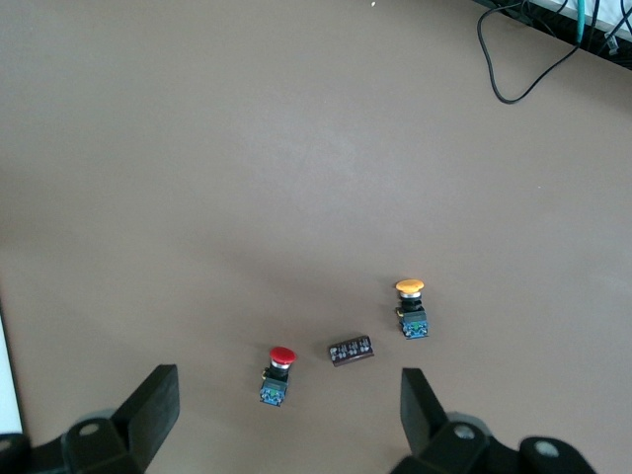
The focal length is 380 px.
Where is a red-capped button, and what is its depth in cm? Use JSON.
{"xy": [283, 355], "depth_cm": 55.5}
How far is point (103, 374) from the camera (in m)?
0.588
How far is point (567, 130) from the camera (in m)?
0.542
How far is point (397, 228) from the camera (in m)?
0.558
